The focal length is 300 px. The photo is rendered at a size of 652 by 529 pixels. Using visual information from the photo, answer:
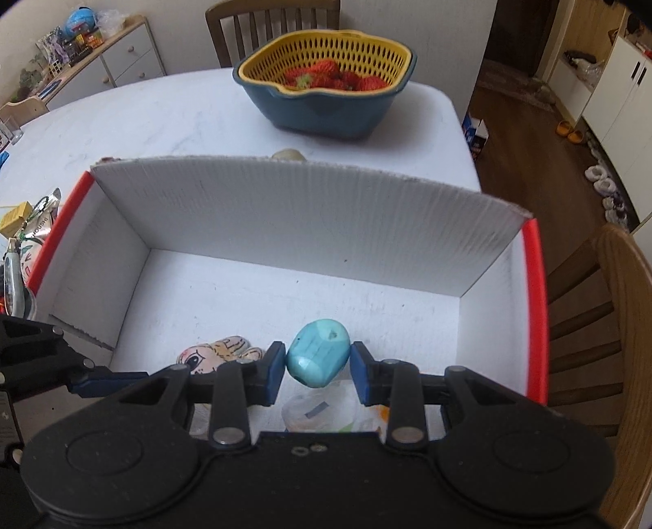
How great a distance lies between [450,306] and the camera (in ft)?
0.71

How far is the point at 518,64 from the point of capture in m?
1.79

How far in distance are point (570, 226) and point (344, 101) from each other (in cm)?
156.6

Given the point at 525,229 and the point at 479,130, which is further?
the point at 479,130

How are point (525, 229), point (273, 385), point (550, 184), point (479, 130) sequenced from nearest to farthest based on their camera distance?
point (273, 385), point (525, 229), point (479, 130), point (550, 184)

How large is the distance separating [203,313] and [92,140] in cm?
40.0

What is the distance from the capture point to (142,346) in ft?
0.70

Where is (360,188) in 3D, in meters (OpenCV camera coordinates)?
(0.021, -0.046, 0.153)

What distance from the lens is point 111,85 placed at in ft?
2.37

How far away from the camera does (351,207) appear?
167 mm

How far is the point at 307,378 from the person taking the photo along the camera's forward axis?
0.12 m

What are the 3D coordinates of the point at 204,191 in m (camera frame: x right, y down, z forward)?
(-0.071, -0.052, 0.173)

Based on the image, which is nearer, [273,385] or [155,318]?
[273,385]

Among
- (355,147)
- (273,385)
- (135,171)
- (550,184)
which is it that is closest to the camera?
(273,385)

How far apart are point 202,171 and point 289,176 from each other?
0.169 ft

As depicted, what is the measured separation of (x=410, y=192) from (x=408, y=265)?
0.07 meters

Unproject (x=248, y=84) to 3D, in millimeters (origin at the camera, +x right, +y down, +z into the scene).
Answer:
(-69, -184, 242)

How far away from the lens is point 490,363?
14.5 cm

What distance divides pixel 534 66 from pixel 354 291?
3141 mm

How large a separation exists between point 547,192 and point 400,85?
1.57m

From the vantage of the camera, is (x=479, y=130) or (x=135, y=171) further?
(x=479, y=130)

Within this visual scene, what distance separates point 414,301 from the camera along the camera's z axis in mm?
222

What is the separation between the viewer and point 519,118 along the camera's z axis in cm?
154.1
